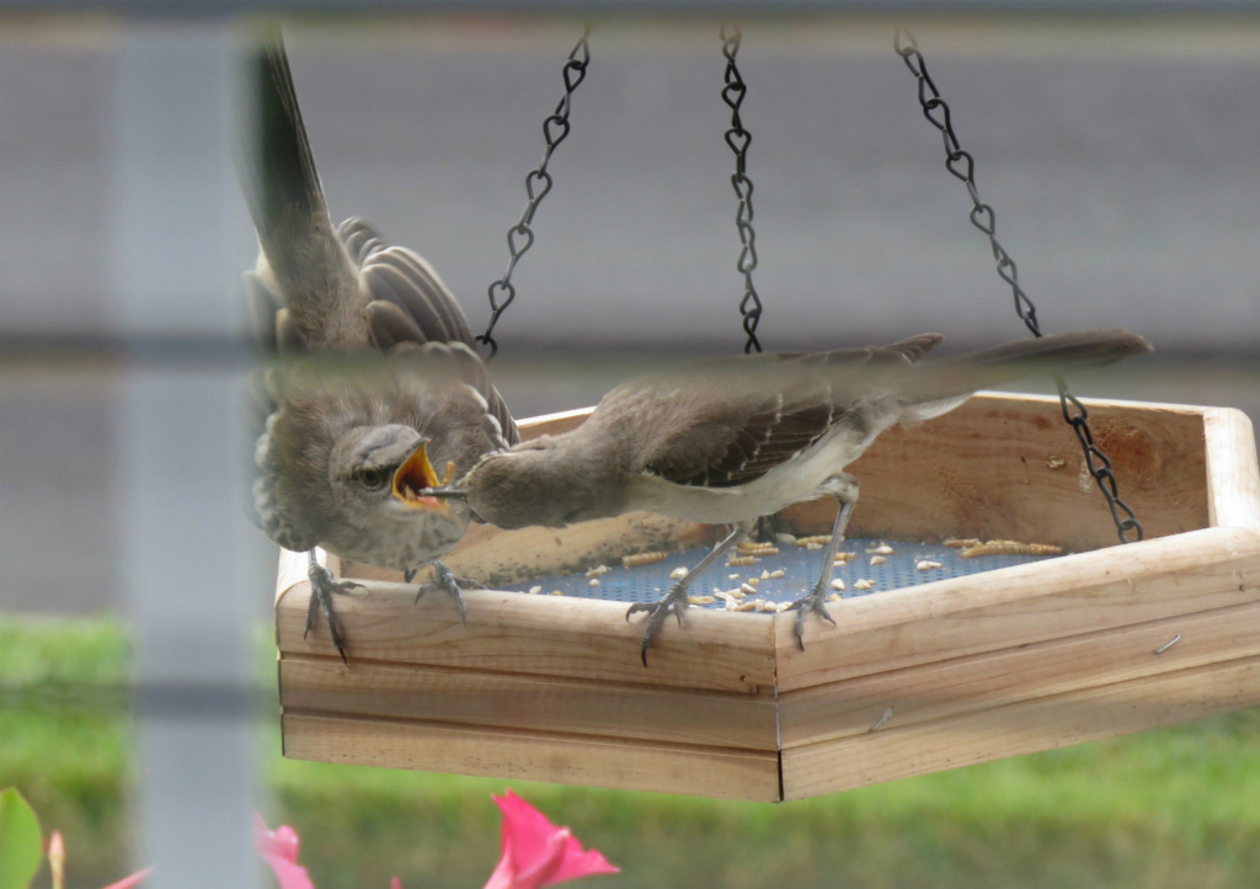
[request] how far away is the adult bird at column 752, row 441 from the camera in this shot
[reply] ~72.5 centimetres
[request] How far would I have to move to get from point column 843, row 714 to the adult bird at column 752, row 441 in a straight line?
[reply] ~11.9 centimetres
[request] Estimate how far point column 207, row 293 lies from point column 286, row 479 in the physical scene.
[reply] ~30.3 centimetres
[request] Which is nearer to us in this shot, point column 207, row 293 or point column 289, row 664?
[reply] Point column 207, row 293
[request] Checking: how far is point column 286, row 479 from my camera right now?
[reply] ~72.3 centimetres
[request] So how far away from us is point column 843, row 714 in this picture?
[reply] ~63.7 centimetres
